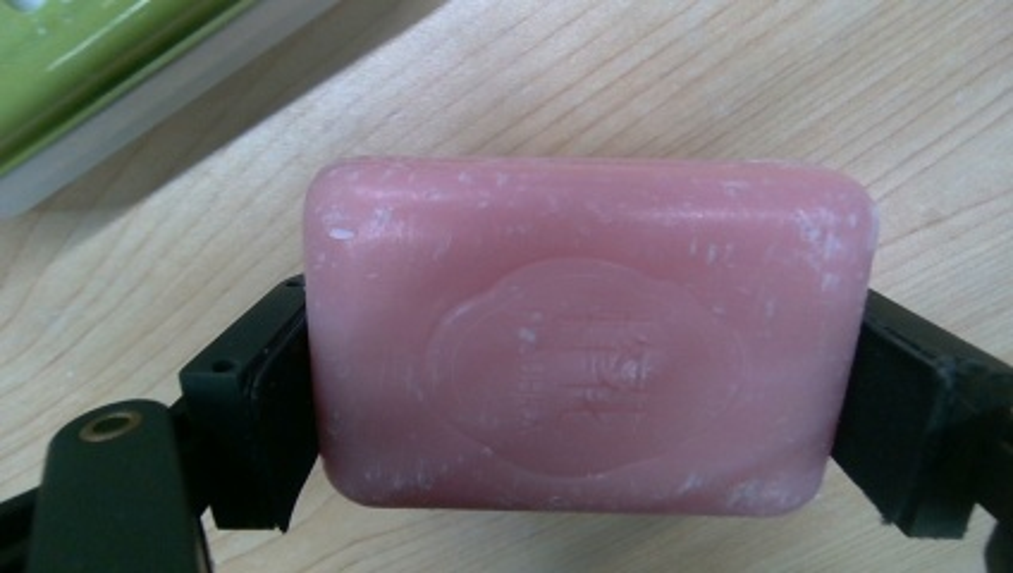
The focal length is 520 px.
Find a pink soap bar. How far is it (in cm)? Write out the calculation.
Pixel: (586, 316)
Edges: (312, 331), (854, 340)
Apparent size = √((854 - 312)² + (340 - 331)²) = 542 px
Actual size ≈ 7.2 cm
Depth = focal length × actual size / apparent size = 520 × 7.2 / 542 = 6.9 cm
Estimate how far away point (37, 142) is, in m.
0.08
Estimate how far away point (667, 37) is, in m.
0.11
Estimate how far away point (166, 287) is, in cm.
12.0
